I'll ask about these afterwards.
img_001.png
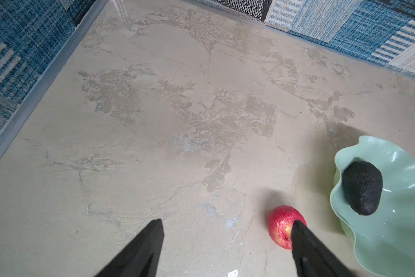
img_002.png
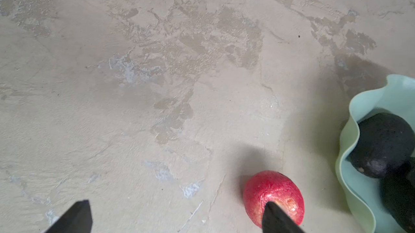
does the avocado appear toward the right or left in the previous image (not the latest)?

right

